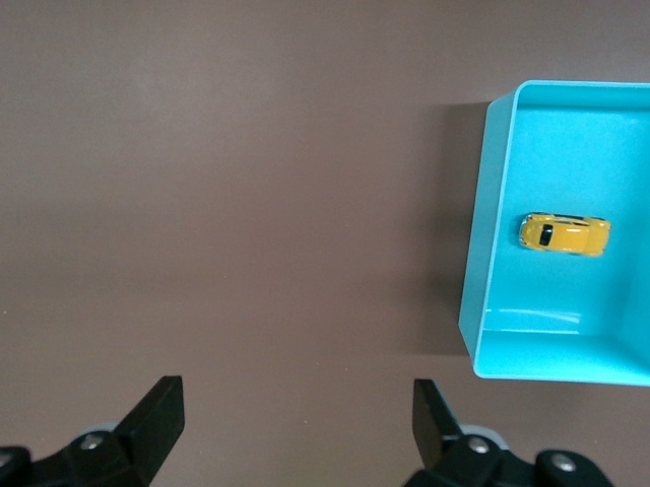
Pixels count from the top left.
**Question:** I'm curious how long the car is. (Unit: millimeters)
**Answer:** It measures roughly 101 mm.

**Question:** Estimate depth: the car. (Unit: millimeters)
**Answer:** Its depth is about 468 mm.

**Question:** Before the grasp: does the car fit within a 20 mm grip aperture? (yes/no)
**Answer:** no

